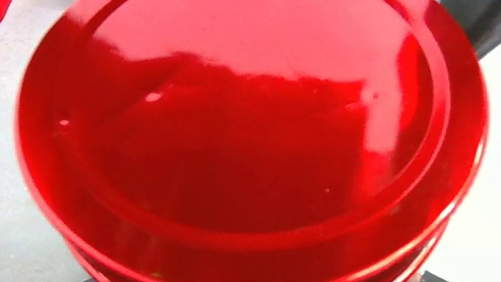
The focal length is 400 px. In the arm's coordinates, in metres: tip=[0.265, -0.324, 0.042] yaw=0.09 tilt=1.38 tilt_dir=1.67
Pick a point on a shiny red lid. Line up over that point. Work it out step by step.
Shiny red lid: at (250, 128)
Spot straight below the gripper: (266, 251)
Gap right in the picture ≈ 0.006 m (measured parallel to the ground, though from here the point appears left of the landing spot)
Gap up in the picture ≈ -0.023 m (measured parallel to the ground, though from here the point appears above the landing spot)
Picture right, in the arm's axes = (cos(yaw), sin(yaw)) = (cos(0.09), sin(0.09)) = (0.996, 0.090)
Picture up, in the arm's axes = (-sin(yaw), cos(yaw)) = (-0.090, 0.996)
Move = gap right × picture right + gap up × picture up = 0.006 × (0.996, 0.090) + (-0.023) × (-0.090, 0.996) = (0.008, -0.022) m
Goal = tip + move = (0.265, -0.324) + (0.008, -0.022) = (0.273, -0.346) m
Length of the move = √(0.008² + (-0.022)²) = 0.023 m
Already lined up (within 0.02 m)? 0.023 ≥ 0.02, so no
